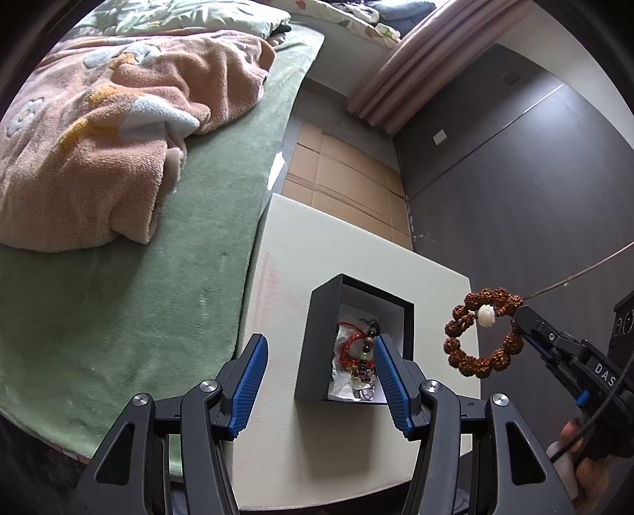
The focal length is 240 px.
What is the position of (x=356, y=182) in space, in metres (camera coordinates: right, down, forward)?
(0.190, -0.465, 1.142)

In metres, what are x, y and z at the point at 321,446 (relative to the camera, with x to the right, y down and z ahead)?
(0.003, 0.177, 0.209)

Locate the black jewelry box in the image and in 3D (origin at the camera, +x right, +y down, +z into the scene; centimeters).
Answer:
(357, 341), at (3.9, 6.6, 23.6)

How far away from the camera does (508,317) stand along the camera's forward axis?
0.62 m

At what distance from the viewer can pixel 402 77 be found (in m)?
1.04

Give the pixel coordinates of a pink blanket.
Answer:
[99, 131]

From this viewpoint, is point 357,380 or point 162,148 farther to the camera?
point 357,380

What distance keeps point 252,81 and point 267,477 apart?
532 millimetres

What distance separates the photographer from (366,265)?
1.087 ft

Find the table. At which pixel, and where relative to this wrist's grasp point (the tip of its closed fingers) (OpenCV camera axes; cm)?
(317, 258), offset (-0.1, -5.6, 16.3)

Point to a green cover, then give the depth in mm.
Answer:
(139, 297), 179 mm

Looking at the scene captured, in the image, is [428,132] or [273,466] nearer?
[273,466]

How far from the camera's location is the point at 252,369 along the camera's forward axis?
9.5cm

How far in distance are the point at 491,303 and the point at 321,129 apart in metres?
1.32

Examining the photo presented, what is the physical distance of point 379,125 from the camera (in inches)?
57.54

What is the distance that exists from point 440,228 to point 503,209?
0.34 meters

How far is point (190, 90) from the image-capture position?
9.08 inches

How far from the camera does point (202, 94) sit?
24.4 centimetres

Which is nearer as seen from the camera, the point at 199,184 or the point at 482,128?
the point at 199,184

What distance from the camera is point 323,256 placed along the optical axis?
0.983ft

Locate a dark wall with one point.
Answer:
(535, 178)

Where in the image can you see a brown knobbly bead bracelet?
[482, 332]

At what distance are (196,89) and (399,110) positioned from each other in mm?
1531
